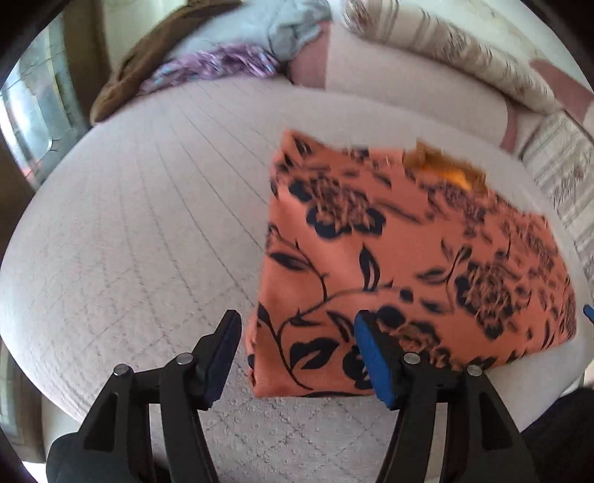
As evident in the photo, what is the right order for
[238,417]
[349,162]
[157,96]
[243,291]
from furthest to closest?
[157,96] > [349,162] > [243,291] > [238,417]

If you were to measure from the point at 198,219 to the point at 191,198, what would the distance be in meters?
0.03

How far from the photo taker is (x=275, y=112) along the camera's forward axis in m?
0.35

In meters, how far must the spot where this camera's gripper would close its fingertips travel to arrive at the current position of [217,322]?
0.06

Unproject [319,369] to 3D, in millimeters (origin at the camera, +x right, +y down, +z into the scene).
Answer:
(13, 62, 113)

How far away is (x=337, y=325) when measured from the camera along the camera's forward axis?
0.13 metres

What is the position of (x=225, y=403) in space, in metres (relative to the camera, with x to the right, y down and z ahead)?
(-0.044, 0.094, 0.117)

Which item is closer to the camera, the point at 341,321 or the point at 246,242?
the point at 341,321

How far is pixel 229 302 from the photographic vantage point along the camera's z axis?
15.6cm

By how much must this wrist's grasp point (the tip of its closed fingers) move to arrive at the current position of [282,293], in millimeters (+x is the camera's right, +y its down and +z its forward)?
(-8, -12, 6)

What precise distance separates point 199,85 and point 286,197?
512 millimetres

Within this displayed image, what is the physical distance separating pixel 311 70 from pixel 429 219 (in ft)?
1.77

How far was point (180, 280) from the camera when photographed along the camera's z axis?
16.1 centimetres

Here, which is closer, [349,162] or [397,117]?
[349,162]

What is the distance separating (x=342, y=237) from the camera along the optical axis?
16.1 cm

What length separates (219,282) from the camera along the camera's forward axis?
164mm

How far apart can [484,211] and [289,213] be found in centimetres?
25.0

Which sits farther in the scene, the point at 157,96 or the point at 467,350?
the point at 157,96

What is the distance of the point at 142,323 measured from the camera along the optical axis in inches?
5.40

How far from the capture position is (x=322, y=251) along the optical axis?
15.7cm

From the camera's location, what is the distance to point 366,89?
1.559 feet

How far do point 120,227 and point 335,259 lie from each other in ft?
0.70

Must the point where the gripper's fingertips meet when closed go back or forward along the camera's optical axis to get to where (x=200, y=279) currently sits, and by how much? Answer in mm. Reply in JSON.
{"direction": "forward", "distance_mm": 33}

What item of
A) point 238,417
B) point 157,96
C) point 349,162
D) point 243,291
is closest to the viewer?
point 238,417

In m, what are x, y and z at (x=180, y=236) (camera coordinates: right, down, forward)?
(-0.102, -0.016, 0.184)

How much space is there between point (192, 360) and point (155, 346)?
0.292 ft

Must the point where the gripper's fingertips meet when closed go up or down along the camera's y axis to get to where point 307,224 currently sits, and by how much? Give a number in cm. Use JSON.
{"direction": "up", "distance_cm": 5.7}
